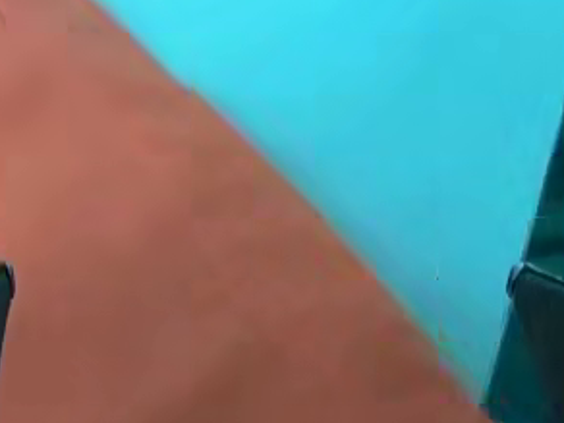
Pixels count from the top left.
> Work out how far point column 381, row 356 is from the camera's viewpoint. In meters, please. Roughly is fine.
Approximately 0.15 meters.
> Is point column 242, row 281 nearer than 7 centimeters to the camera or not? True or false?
False.
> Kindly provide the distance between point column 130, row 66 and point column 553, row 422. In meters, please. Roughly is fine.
It comes to 0.12 meters.
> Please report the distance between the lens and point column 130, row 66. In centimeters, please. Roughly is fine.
Maybe 17 centimeters.
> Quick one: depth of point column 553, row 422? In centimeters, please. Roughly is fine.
That's 10 centimeters.
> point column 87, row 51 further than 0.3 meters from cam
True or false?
False.
